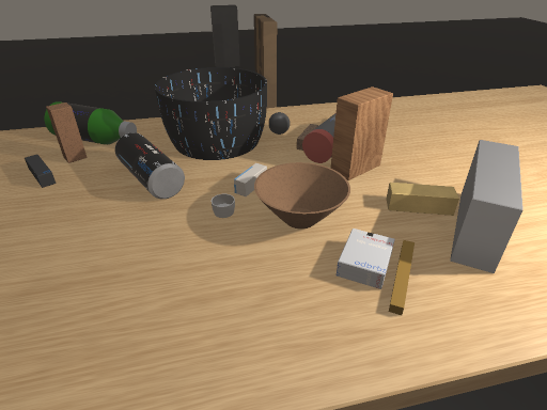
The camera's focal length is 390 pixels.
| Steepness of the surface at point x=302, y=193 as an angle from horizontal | 52° |
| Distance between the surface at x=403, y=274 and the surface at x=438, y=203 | 14.5 centimeters |
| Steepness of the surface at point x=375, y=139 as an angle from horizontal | 90° |
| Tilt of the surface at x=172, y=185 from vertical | 0° |
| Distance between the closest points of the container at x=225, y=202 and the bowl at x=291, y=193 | 4.1 centimeters |
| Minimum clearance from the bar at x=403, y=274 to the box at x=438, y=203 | 7.3 centimeters |
